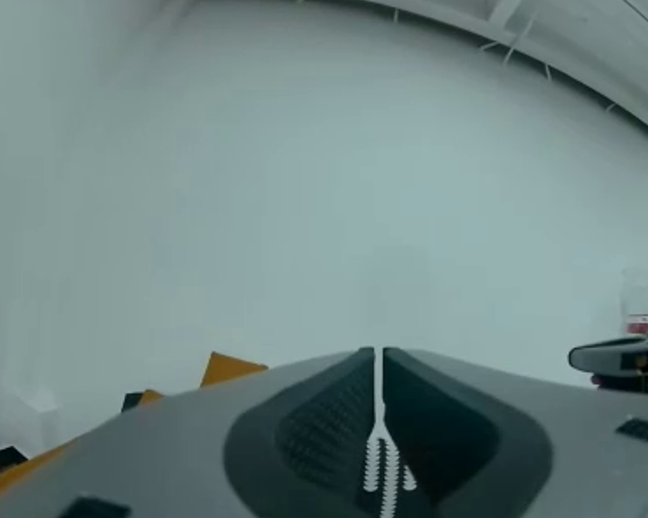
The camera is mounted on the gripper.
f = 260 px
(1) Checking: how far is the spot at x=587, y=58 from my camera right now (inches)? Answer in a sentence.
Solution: Seen from the camera, the spot at x=587, y=58 lies at a depth of 35.8 in.
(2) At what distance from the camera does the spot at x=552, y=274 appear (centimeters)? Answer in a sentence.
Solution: The z-distance from the camera to the spot at x=552, y=274 is 93.3 cm.
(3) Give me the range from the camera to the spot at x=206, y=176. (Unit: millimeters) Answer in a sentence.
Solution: The camera is separated from the spot at x=206, y=176 by 1006 mm.
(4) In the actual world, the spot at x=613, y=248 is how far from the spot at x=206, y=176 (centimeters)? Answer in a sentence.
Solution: Measured in 3D, the distance from the spot at x=613, y=248 to the spot at x=206, y=176 is 207.4 cm.
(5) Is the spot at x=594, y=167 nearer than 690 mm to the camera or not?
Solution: No.
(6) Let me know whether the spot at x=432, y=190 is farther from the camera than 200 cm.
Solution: No.
